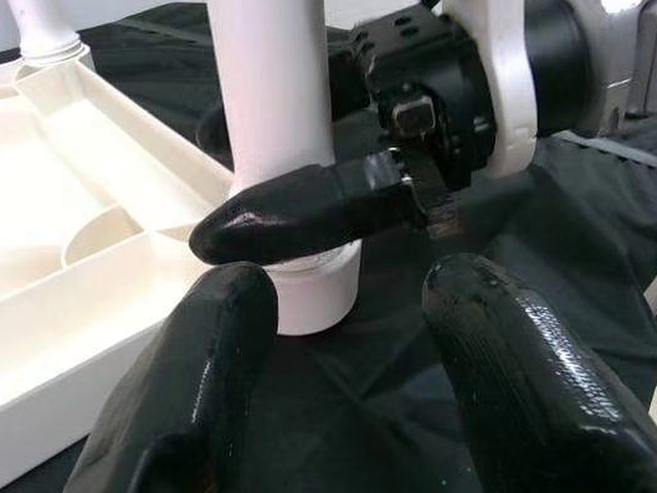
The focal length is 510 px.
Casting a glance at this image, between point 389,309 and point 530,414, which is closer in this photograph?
point 530,414

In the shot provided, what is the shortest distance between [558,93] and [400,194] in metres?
0.06

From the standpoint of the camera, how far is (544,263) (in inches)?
9.44

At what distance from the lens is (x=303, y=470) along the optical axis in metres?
0.16

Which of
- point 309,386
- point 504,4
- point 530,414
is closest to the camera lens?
point 530,414

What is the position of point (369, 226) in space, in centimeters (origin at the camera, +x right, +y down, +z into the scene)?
(1.1, -0.5, 13.9)

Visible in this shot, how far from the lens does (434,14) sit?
0.15 metres

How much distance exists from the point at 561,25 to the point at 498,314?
109 mm

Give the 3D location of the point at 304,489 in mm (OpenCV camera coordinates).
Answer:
(-7, 73, 152)

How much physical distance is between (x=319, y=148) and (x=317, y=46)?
29mm

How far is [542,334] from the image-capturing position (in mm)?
66

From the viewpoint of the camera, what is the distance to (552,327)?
6.8 centimetres

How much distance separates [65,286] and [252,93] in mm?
84

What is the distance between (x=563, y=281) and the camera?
0.757ft

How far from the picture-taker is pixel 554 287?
0.748 ft

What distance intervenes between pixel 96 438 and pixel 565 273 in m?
0.22

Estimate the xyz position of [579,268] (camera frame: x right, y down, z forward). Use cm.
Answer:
(11.5, 1.0, 23.8)

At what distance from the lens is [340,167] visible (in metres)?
0.14

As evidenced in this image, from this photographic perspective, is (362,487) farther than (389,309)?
No

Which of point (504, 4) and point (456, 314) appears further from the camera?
point (504, 4)

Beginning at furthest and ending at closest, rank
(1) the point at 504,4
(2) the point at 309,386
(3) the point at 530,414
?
(2) the point at 309,386 → (1) the point at 504,4 → (3) the point at 530,414

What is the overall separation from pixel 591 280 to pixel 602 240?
0.107 feet

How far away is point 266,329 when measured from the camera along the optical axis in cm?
9.1
